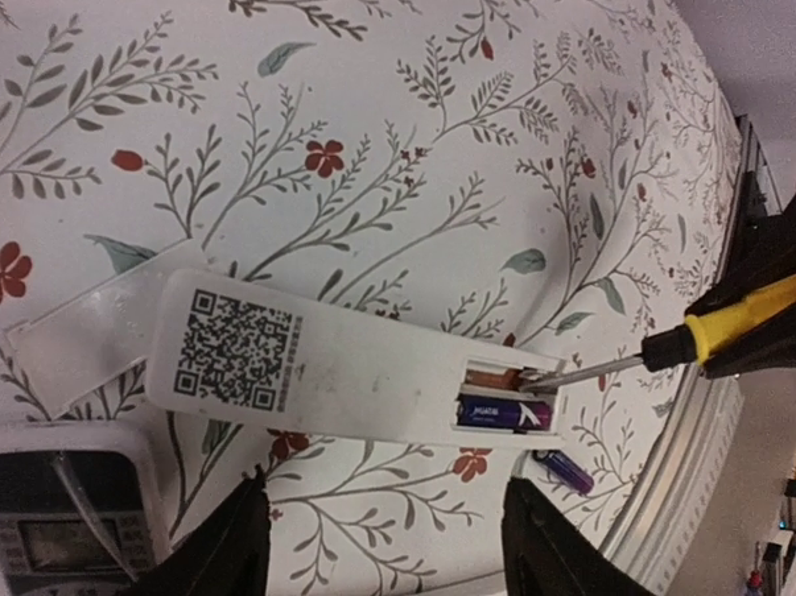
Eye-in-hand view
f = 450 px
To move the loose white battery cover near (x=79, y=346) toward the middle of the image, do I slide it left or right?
Right.
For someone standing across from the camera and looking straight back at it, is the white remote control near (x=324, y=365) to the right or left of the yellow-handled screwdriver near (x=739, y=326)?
Right.
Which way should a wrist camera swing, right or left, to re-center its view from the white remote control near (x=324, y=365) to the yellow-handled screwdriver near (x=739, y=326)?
Right.
